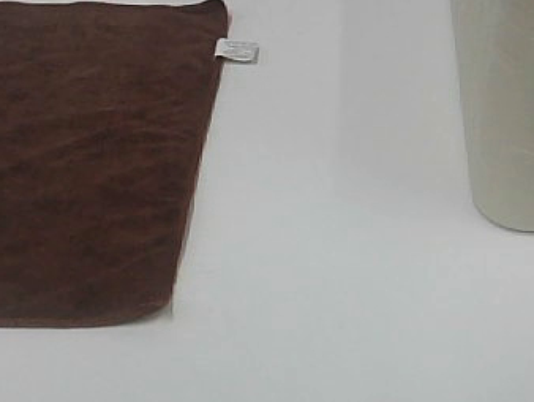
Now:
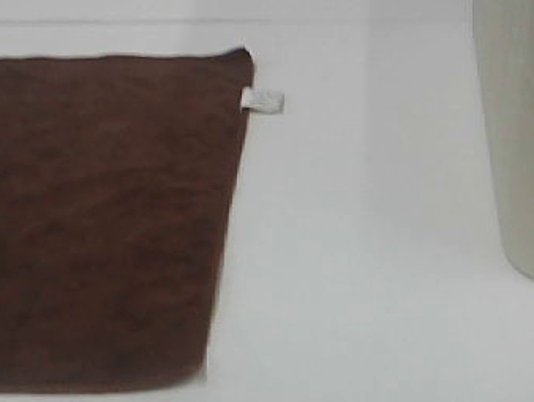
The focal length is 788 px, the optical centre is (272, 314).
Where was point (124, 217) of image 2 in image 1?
[93, 160]
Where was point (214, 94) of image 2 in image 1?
[187, 43]
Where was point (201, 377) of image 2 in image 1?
[168, 314]
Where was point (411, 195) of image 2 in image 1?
[383, 146]
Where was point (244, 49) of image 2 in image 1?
[219, 0]
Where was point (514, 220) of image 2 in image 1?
[484, 168]
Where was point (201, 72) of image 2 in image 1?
[174, 21]
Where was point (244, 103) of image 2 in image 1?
[218, 52]
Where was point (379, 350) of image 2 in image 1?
[348, 293]
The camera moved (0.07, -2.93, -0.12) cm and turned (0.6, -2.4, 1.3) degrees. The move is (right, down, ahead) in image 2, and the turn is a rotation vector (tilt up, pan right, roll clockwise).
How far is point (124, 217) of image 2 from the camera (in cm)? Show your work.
Same point in image 1: (93, 160)
Lens distortion: small
Corrected for the turn = (93, 160) rotated by (-0.6, 2.4, -1.3) degrees = (124, 174)
Parallax in y = 174 - 217 = -43 px
Pixels from centre = 174 - 314 = -140 px
Depth = (focal length * move down - pixels from centre * move ahead) / parallax = (788 * (-2.93) - (-140) * (-0.12)) / (-43) = (-2308.84 - 16.8) / (-43) = -2325.64 / (-43) = 54.1 cm
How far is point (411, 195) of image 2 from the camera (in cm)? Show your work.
Same point in image 1: (383, 146)
Lens distortion: small
Corrected for the turn = (383, 146) rotated by (-0.6, 2.4, -1.3) degrees = (413, 151)
Parallax in y = 151 - 195 = -44 px
Pixels from centre = 151 - 314 = -163 px
Depth = (focal length * move down - pixels from centre * move ahead) / parallax = (788 * (-2.93) - (-163) * (-0.12)) / (-44) = (-2308.84 - 19.56) / (-44) = -2328.4 / (-44) = 52.9 cm
